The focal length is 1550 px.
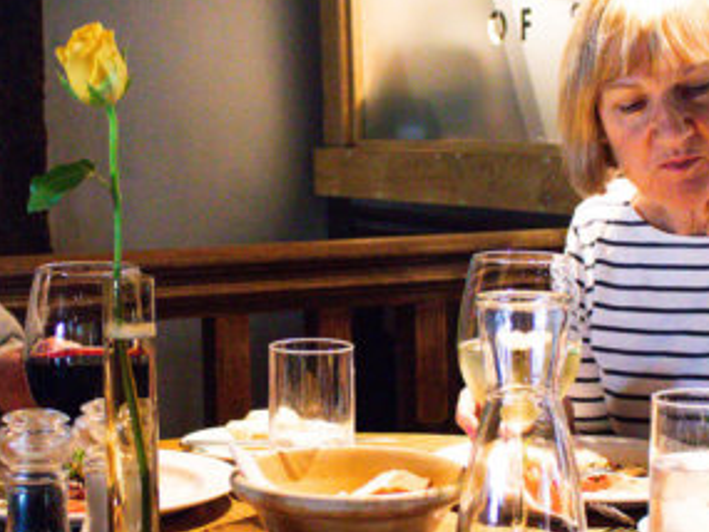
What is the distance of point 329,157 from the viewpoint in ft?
14.0

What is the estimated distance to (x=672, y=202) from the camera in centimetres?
194

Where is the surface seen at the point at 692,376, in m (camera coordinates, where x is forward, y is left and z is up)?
(1.91, -0.41, -0.14)

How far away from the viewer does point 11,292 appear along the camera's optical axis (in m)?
2.58

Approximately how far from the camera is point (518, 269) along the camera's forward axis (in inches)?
60.8

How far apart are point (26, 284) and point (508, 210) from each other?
1.35 metres

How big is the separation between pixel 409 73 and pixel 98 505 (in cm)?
300

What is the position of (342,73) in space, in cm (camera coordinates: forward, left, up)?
(420, 3, 52)

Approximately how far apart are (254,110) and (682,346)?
2.60 metres

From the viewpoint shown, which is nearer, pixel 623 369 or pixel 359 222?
pixel 623 369

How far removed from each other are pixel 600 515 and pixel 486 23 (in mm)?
2472

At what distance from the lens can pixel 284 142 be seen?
442 cm

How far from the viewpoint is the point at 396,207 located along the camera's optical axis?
4.16m

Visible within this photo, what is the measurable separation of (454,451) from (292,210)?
297 centimetres

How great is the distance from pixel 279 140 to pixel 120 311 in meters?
3.36

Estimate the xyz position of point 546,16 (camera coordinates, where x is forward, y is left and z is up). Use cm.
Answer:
(359, -45, 58)

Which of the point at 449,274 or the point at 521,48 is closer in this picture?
the point at 449,274

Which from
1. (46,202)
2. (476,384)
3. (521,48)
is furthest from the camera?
(521,48)

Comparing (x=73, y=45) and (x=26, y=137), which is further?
(x=26, y=137)

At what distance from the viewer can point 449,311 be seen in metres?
2.94

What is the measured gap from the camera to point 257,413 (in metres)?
1.78

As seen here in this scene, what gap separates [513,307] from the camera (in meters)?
1.32

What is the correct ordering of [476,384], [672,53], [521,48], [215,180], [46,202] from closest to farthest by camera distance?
[46,202] < [476,384] < [672,53] < [521,48] < [215,180]
